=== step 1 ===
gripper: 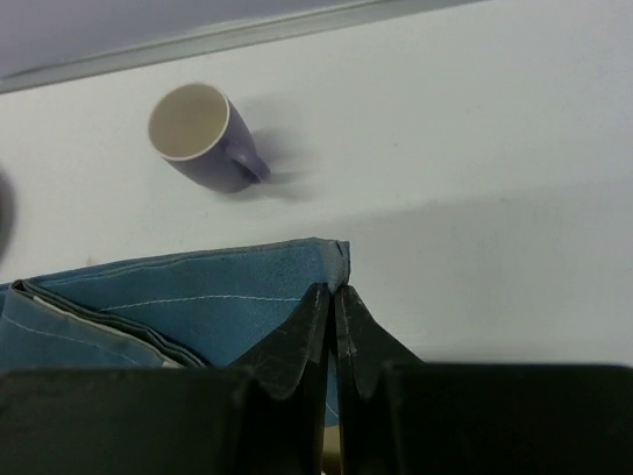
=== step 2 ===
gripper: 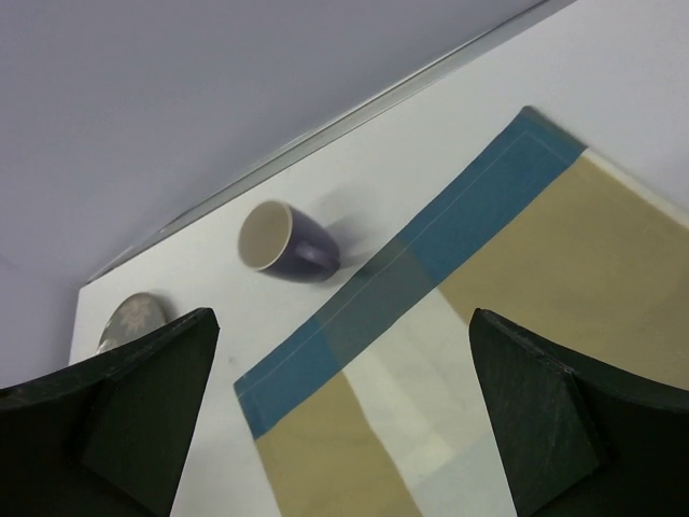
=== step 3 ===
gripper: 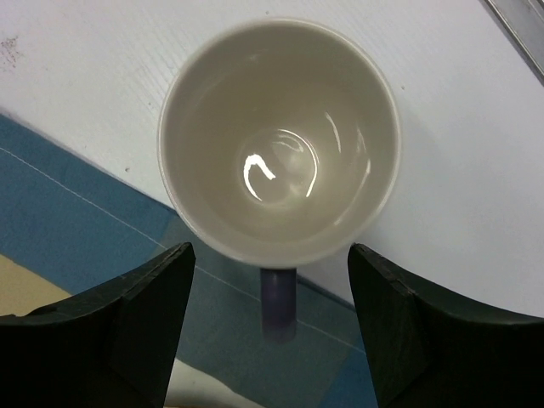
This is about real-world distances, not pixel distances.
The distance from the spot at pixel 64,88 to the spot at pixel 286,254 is 0.19 m.
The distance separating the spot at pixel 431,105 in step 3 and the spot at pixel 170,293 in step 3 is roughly 0.19 m.
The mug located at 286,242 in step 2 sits 0.42 m from the camera.
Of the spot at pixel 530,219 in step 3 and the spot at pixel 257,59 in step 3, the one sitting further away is the spot at pixel 530,219 in step 3.
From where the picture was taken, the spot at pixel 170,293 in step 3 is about 0.12 m away.
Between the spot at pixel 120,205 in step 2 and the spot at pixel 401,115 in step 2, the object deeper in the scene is the spot at pixel 120,205 in step 2.
